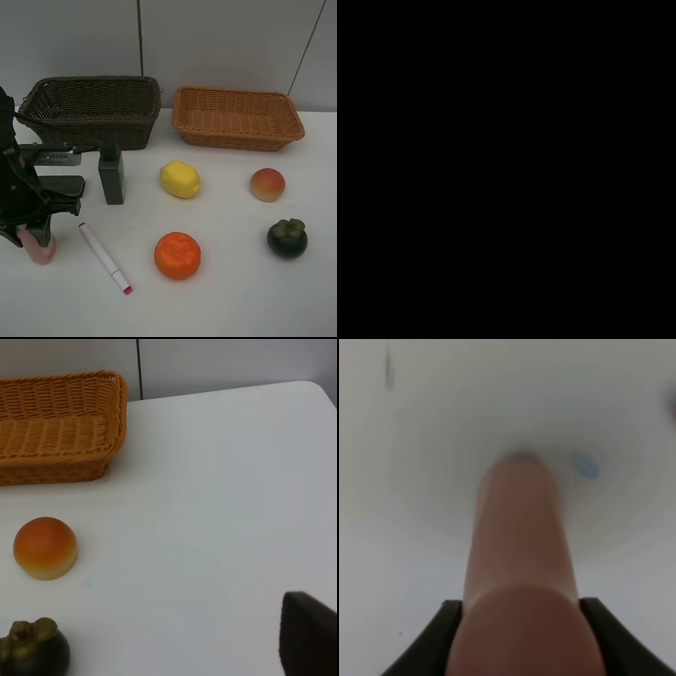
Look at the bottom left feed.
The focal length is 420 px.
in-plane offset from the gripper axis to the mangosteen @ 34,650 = left: 7.6 cm / down: 16.1 cm
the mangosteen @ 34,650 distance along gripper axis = 17.6 cm
